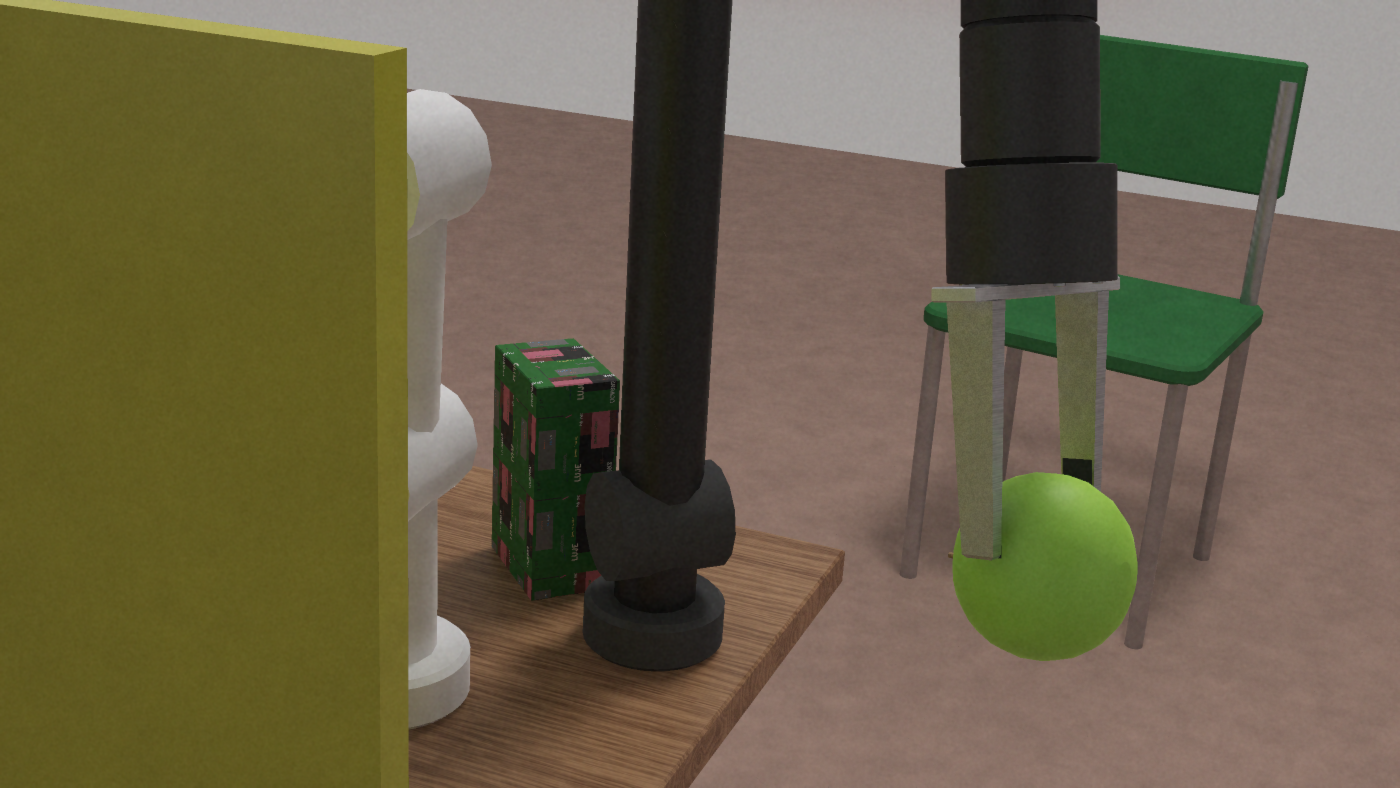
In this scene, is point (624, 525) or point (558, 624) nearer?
point (624, 525)

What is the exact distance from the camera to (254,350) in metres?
0.590

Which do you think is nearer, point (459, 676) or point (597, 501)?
point (459, 676)

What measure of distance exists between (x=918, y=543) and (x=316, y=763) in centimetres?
211.9

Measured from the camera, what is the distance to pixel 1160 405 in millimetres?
3559

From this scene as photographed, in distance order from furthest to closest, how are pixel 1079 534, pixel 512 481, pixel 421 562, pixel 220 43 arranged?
pixel 512 481 → pixel 421 562 → pixel 1079 534 → pixel 220 43

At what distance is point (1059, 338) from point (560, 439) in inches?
19.13

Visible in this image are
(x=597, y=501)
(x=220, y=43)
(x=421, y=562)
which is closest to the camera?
(x=220, y=43)

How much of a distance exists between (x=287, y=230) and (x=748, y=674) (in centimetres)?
62.3

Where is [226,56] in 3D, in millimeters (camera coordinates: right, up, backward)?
(-159, 113, -556)

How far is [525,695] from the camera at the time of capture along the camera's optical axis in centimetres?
107.0

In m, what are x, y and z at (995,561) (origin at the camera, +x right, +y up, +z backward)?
(0.122, -0.069, -0.685)

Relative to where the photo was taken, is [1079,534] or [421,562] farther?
[421,562]

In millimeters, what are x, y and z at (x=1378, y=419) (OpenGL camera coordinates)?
(1456, -55, -3559)

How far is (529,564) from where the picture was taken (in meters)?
1.184

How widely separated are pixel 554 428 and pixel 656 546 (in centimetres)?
12.5

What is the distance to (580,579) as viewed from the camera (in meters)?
1.201

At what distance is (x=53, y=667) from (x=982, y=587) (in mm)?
384

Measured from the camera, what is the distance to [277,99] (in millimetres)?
554

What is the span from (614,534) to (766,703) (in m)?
1.298

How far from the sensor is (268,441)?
1.971 ft

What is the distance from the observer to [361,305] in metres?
0.567

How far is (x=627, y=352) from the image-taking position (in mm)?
1064
